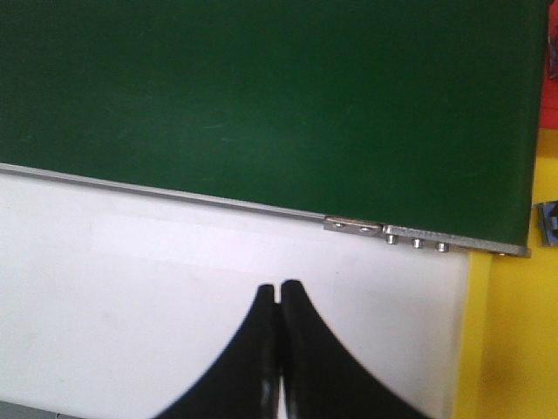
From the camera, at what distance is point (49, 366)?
31.3 centimetres

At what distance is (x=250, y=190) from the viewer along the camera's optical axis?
0.249 metres

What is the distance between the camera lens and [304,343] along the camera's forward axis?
82 millimetres

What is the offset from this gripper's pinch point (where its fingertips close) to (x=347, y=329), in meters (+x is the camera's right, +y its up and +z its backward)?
(0.047, -0.059, -0.184)

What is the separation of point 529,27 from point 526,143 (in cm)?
6.8

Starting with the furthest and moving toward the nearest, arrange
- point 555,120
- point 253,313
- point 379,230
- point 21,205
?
point 21,205 → point 555,120 → point 379,230 → point 253,313

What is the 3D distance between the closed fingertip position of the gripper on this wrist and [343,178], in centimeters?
14.1

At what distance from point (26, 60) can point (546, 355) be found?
1.260ft

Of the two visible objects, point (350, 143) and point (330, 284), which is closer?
point (350, 143)

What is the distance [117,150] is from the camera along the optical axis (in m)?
0.257

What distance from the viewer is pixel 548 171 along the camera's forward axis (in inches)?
11.92

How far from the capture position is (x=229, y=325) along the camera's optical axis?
0.307 metres

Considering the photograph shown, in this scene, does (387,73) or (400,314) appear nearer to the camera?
(387,73)

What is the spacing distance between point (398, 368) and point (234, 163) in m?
0.178

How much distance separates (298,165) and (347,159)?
28mm

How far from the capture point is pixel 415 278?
30.1 cm

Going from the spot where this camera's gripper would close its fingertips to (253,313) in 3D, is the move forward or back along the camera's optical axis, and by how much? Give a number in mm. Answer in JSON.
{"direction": "back", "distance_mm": 22}

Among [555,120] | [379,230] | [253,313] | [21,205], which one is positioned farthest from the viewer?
[21,205]

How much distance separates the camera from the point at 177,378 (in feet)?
0.999

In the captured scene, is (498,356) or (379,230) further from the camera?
(498,356)

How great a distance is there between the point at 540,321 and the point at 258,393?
11.43 inches

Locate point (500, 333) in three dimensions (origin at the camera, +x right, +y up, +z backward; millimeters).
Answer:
(150, -89, -290)

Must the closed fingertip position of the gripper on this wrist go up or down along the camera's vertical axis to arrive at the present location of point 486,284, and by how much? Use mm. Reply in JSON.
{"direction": "down", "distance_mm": 22}

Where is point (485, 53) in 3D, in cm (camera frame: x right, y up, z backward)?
(12.0, 8.3, -24.8)

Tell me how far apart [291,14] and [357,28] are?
41 millimetres

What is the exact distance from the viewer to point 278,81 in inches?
10.06

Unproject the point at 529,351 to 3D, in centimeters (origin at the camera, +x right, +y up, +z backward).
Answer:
(16.8, -10.0, -28.6)
